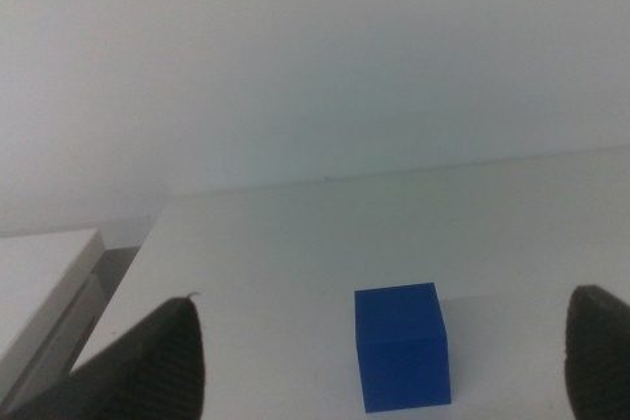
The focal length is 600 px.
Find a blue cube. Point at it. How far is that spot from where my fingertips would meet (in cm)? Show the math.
Where the fingertips would meet: pixel (389, 328), depth ≈ 11.9 cm
Blue cube: pixel (400, 332), depth ≈ 32.3 cm
Ahead = object depth − fingertip depth = 32.3 − 11.9 = 20.4 cm
Right of the fingertips ≈ 1.2 cm
Down from the fingertips ≈ 5.1 cm
Total distance = √(ahead² + right² + down²) = √(20.4² + 1.2² + 5.1²) = 21.1 cm
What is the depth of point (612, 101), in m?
0.623
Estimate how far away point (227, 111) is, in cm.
61.8
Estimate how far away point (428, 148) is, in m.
0.641
